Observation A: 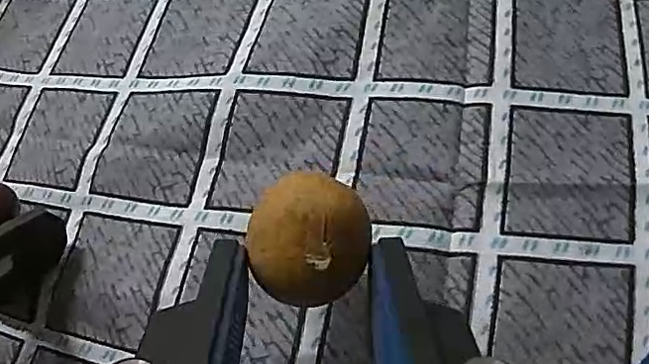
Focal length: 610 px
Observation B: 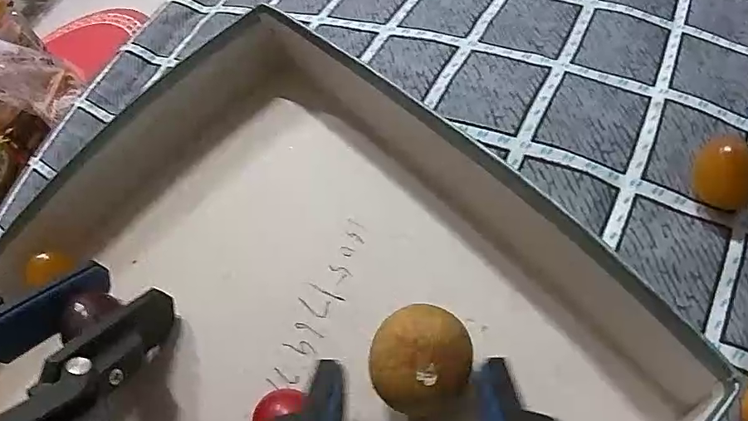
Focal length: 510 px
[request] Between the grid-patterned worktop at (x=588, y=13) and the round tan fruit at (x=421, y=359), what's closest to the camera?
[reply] round tan fruit
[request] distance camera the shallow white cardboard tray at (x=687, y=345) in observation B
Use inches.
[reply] 3.8
